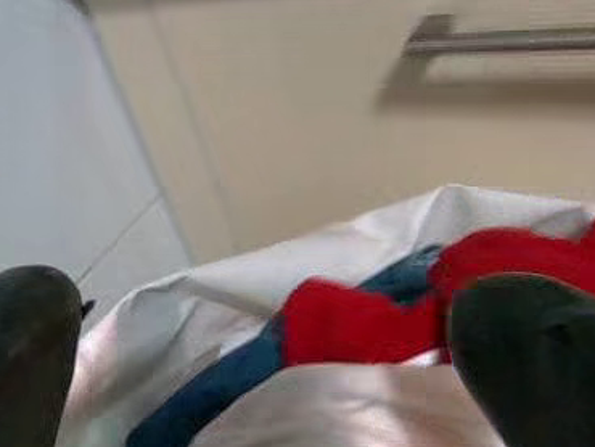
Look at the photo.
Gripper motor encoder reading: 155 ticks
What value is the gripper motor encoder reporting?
The gripper motor encoder reads 155 ticks.
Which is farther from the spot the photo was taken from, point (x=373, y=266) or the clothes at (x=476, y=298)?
Point (x=373, y=266).
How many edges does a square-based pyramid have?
Eight edges.
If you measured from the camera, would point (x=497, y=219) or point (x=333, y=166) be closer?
Point (x=497, y=219).
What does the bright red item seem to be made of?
It seems to be made of soft fabric.
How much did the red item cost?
Can't tell from the photo.
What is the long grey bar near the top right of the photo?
It looks like a handle on the beige front behind it.
